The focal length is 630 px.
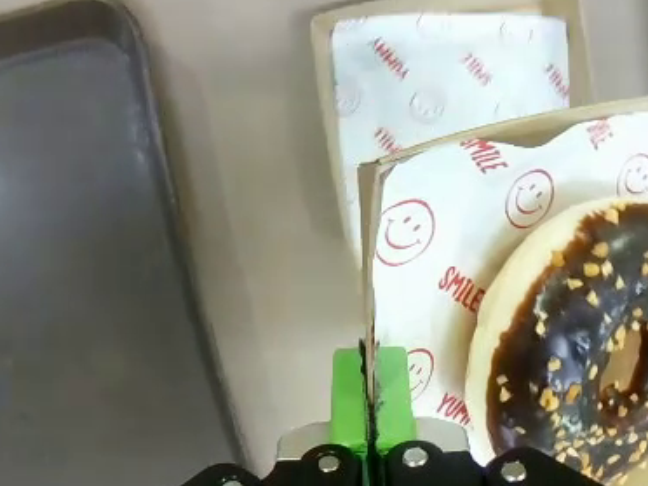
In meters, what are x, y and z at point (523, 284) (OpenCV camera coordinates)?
(0.046, 0.010, 0.143)

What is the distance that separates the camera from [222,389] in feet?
1.189

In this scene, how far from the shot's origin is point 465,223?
14.1 cm

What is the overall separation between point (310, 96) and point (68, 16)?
13.2 centimetres

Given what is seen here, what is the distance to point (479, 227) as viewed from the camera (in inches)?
5.59

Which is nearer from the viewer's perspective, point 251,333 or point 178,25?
point 178,25

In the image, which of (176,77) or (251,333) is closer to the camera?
(176,77)

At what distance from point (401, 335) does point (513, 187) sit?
1.71 inches

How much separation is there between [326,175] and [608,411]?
20.1cm

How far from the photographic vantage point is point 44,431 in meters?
0.378

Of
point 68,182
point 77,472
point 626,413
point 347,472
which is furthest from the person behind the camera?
point 77,472

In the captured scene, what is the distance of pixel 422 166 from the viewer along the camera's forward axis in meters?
0.133

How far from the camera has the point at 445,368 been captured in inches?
6.16

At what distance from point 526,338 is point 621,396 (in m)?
0.048

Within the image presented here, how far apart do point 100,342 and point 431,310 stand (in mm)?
266

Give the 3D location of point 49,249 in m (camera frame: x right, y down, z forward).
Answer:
(-0.157, 0.006, 0.338)

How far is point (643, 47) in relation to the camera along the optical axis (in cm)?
30.4

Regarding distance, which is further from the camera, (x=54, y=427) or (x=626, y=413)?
(x=54, y=427)

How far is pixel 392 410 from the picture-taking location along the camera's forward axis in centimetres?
12.1

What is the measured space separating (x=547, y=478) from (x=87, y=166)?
0.291m

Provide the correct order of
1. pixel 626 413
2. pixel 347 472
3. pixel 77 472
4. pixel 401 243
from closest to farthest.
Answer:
pixel 347 472 < pixel 401 243 < pixel 626 413 < pixel 77 472

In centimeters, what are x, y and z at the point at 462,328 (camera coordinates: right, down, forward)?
(3.4, 2.1, 15.2)

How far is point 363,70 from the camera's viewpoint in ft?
1.018
